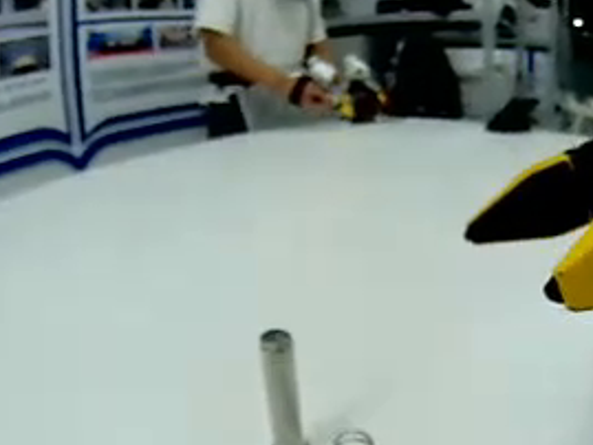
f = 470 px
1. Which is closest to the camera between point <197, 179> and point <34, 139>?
point <197, 179>
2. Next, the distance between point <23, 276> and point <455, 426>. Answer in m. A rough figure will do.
roughly 0.40 metres
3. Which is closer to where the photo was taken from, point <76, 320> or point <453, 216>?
point <76, 320>
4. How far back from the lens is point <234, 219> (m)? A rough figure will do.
roughly 0.50 metres
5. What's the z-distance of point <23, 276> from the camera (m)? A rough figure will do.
roughly 0.40 metres
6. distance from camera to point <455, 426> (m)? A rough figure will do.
roughly 0.18 metres
